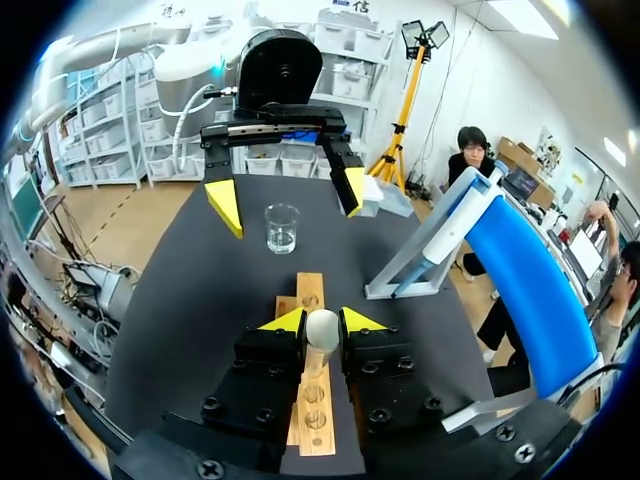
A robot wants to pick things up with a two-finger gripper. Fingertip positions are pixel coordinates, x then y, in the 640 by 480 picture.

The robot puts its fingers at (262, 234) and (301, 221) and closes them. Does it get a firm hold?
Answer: Yes

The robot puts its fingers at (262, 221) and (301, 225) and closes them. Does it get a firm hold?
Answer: Yes

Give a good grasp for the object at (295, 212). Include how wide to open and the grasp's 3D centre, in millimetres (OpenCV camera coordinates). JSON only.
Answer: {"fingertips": [[260, 226], [302, 226]], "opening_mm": 84, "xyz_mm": [-83, -16, 408]}

